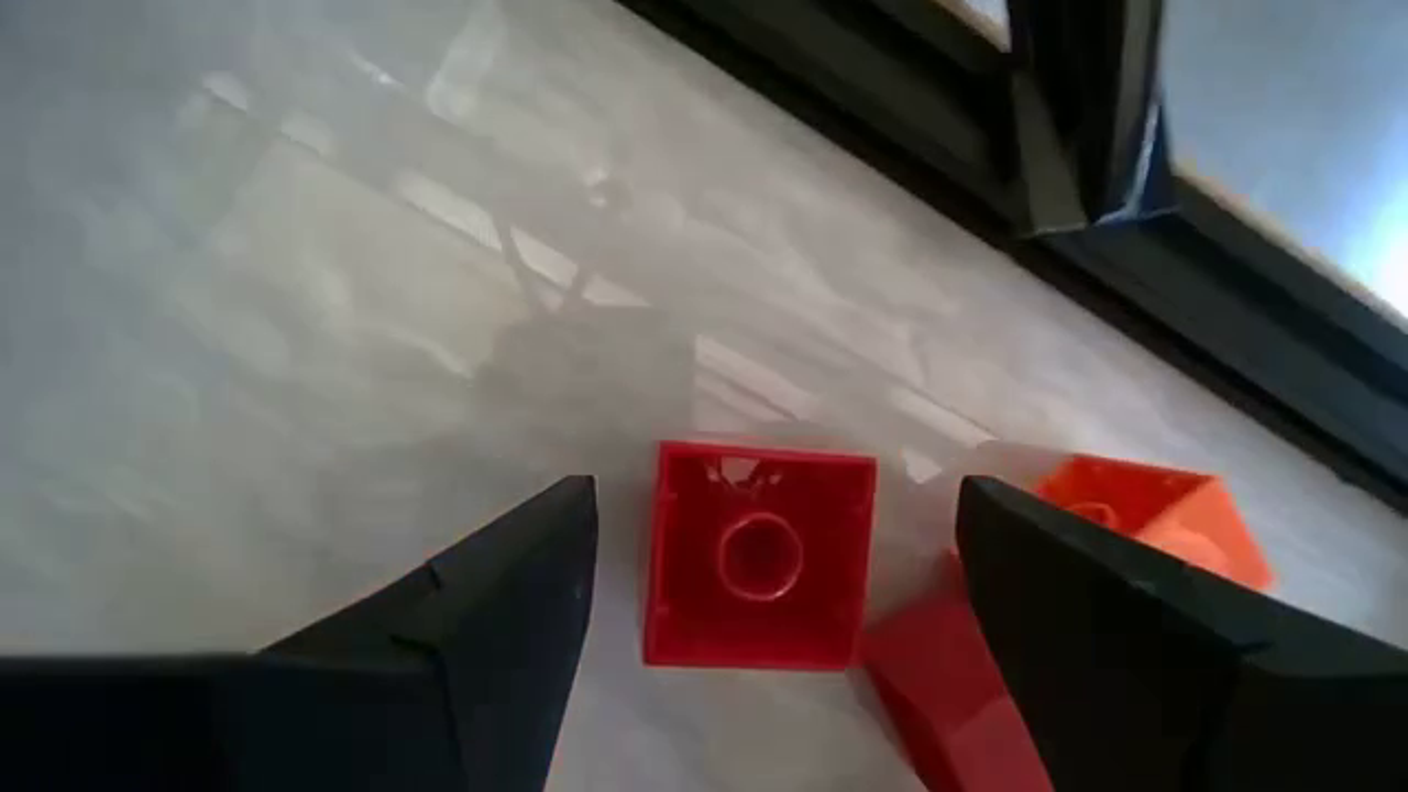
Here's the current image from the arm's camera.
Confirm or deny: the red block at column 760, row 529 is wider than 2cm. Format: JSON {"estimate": true}
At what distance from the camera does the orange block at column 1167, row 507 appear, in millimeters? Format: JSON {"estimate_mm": 102}
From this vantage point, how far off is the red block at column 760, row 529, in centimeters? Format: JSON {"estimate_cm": 11.2}
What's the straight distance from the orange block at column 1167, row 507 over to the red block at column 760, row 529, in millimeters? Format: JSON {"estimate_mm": 59}
